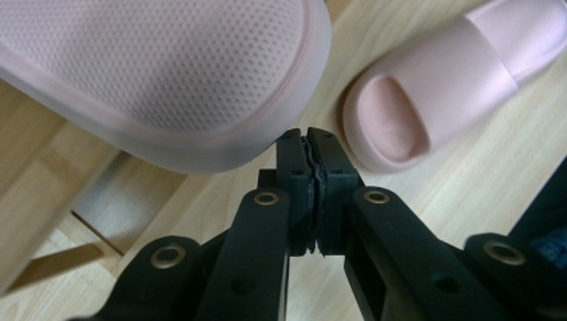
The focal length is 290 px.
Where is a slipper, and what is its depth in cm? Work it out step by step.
Location: (428, 91)
Opposite edges: (430, 33), (485, 117)
Size in pixels = √((485 - 430)² + (117 - 33)²) = 100 px
True size ≈ 9.0 cm
Distance = focal length · true size / size in pixels = 290 · 9.0 / 100 = 26.1 cm
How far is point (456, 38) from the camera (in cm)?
24.6
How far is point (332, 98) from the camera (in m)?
0.308
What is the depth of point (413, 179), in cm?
30.2
